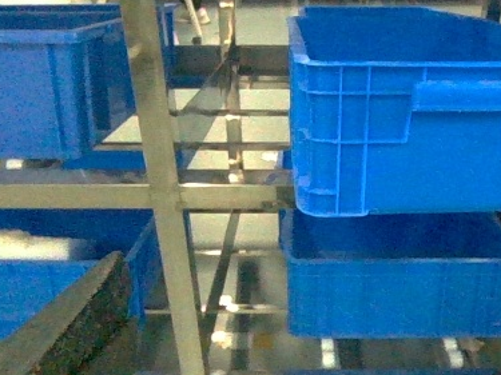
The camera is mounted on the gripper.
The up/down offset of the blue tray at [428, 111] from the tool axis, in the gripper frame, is 16.5 centimetres down.
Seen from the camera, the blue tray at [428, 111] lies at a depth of 52.7 centimetres.
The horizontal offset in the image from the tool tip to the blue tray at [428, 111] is 10.7 centimetres to the right.
